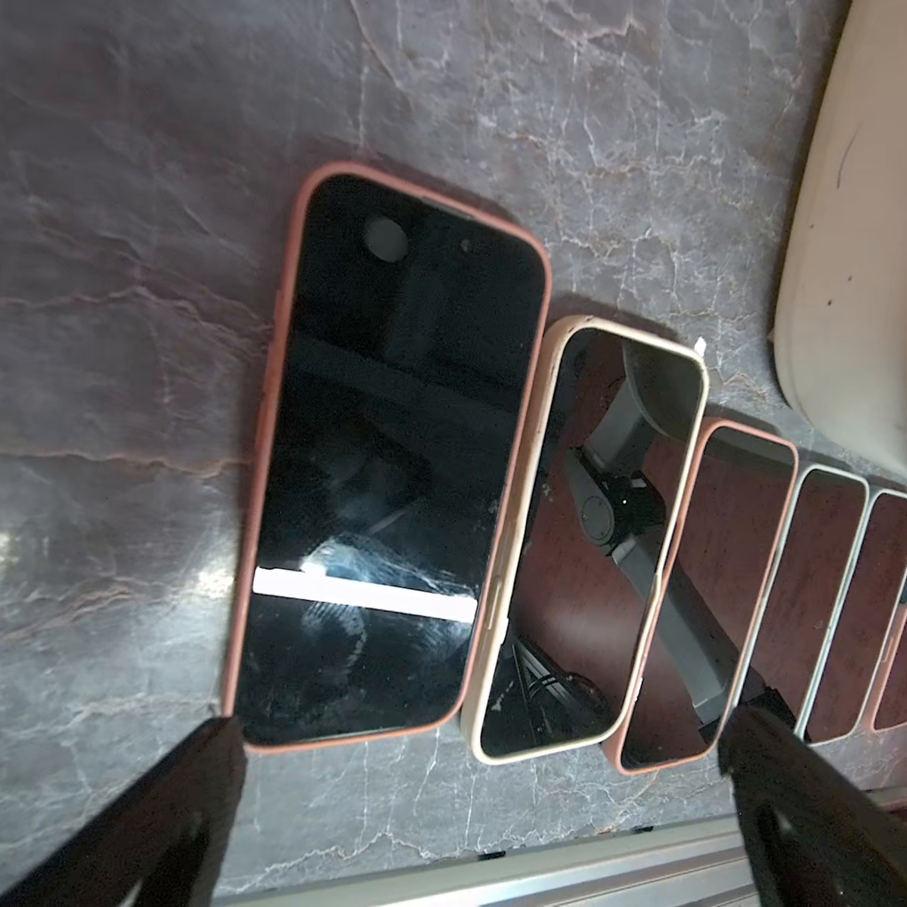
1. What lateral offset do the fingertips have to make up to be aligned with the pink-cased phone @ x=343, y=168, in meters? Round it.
0.03 m to the left.
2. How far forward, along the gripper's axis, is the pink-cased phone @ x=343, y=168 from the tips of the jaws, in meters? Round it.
0.08 m.
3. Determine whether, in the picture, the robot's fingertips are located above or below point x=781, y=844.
Above.
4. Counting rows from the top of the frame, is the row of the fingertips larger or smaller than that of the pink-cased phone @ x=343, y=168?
Larger.
